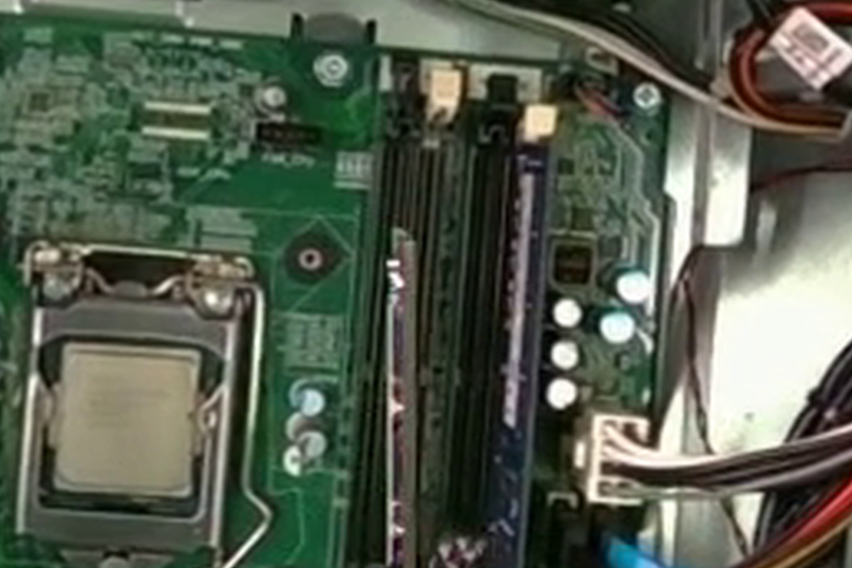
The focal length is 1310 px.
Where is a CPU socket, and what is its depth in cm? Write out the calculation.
Position in the image: (146, 335)
Edge pixels: (128, 555), (145, 252)
Apparent size = sqrt((145 - 128)^2 + (555 - 252)^2) = 303 px
Actual size ≈ 6.7 cm
Distance = focal length * actual size / apparent size = 1310 * 6.7 / 303 = 29.0 cm
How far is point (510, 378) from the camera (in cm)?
27.9
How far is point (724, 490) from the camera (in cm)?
25.7
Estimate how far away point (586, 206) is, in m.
0.300
